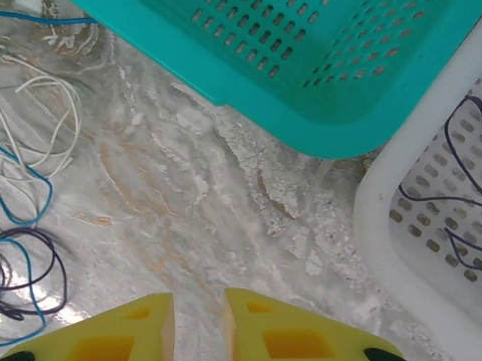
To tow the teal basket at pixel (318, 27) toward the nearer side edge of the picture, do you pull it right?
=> Yes
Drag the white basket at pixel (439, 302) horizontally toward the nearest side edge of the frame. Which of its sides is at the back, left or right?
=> Left
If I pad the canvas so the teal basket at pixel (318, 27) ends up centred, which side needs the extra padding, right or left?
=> Right
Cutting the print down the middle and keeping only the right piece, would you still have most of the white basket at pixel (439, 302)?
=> Yes
